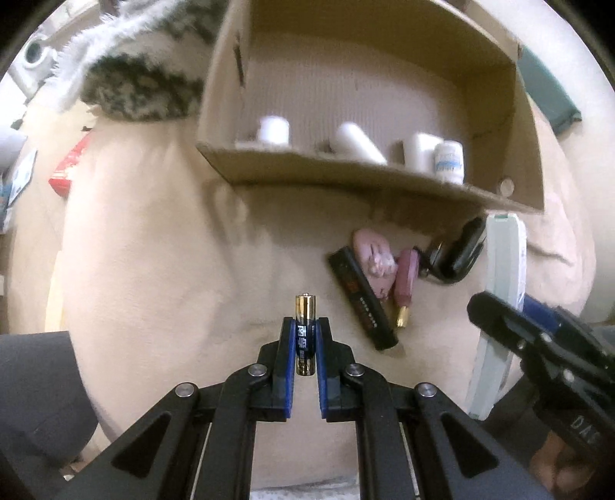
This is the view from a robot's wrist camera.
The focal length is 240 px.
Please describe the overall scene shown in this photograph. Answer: A dark gripper with blue inner surfaces is positioned around a battery above a beige cloth surface. Beyond it are several small pink and black items, along with an open cardboard box containing white objects. A second dark mechanical device appears on the right, near a long pale object.
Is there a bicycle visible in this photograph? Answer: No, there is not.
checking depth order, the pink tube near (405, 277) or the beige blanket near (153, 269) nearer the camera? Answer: The beige blanket sits closer.
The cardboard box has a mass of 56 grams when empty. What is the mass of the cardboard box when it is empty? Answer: The cardboard box has a mass of 56 grams when empty.
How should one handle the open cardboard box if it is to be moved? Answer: Keep it level and support it from beneath.
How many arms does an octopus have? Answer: An octopus has eight arms.
